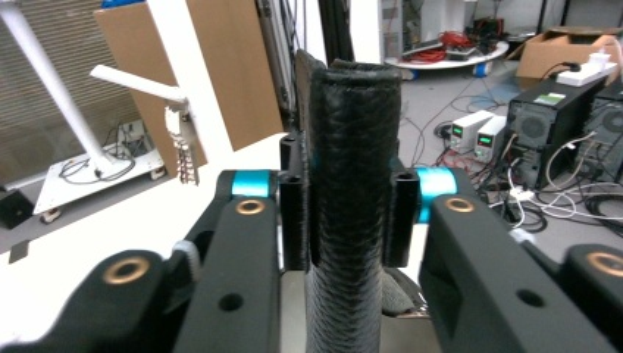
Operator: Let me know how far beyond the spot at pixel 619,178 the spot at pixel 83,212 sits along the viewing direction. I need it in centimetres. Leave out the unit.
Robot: 55
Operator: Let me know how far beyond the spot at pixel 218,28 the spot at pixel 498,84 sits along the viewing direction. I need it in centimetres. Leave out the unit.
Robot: 59
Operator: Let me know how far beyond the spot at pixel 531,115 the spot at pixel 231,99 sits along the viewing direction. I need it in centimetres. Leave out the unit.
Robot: 63
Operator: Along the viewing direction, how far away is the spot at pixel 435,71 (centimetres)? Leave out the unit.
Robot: 262
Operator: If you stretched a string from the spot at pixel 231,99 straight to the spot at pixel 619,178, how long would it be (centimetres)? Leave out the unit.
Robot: 174
